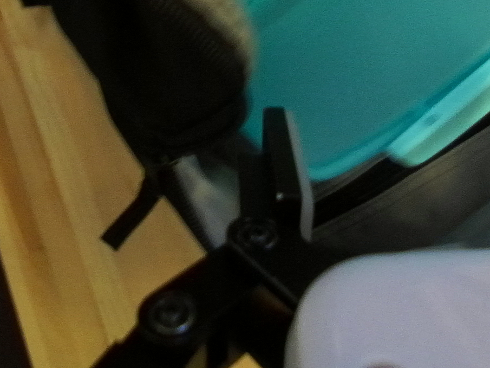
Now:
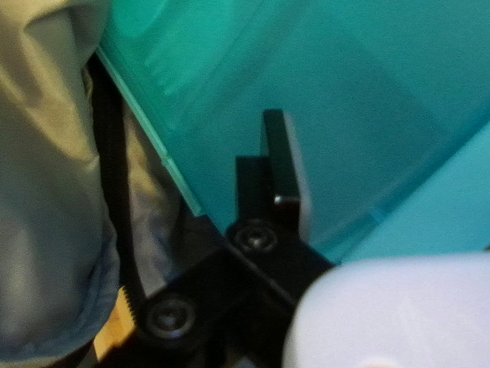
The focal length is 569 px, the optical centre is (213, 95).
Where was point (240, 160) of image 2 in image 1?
on the gripper
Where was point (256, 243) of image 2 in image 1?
on the gripper
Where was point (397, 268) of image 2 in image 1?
on the gripper
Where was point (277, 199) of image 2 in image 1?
on the gripper
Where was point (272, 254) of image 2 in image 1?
on the gripper
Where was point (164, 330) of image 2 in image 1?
on the gripper
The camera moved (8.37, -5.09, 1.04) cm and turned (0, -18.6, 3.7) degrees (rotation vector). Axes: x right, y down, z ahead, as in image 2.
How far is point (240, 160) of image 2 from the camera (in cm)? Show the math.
Same point in image 1: it moves with the camera, so can't triangulate
Estimated depth ≈ 13.8 cm
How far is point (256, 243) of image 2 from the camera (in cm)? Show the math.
Same point in image 1: it moves with the camera, so can't triangulate
Estimated depth ≈ 10.5 cm
